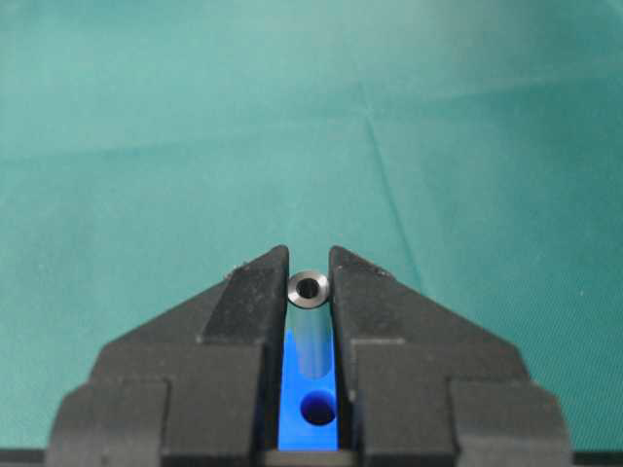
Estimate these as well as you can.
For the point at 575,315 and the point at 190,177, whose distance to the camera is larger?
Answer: I think the point at 190,177.
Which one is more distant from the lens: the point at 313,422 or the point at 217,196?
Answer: The point at 217,196 is deeper.
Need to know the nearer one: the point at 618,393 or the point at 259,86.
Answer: Looks like the point at 618,393.
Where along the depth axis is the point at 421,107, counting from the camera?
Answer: Depth: 374 millimetres.
